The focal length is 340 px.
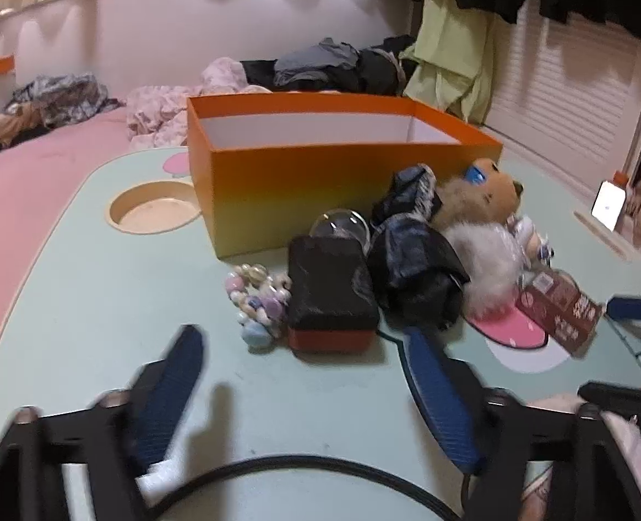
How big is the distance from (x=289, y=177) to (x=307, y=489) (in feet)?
0.48

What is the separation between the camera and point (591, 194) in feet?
2.29

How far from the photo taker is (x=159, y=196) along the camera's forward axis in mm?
255

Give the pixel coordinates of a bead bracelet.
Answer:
(256, 300)

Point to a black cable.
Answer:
[306, 466]

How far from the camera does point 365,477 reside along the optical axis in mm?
104

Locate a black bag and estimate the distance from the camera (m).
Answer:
[417, 272], 0.148 m

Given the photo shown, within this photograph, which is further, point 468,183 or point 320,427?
point 468,183

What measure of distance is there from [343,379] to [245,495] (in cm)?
6.5

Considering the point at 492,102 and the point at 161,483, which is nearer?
the point at 161,483

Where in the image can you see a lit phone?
(609, 203)

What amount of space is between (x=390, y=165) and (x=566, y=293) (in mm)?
141

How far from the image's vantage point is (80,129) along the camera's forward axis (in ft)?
3.08

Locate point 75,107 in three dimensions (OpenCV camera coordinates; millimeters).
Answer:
(-961, -587, 972)

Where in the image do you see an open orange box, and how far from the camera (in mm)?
(333,174), 187 mm

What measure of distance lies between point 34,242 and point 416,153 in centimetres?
62.5

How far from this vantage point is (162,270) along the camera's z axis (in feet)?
0.58

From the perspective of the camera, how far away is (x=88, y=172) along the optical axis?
675 mm

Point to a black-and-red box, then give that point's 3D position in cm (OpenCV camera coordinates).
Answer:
[331,289], at (0.5, 1.2, 14.3)

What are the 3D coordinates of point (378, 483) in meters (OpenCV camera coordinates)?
(0.021, 0.081, 0.102)

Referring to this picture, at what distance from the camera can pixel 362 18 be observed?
3.983 ft

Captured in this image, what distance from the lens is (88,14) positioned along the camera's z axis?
0.85 meters
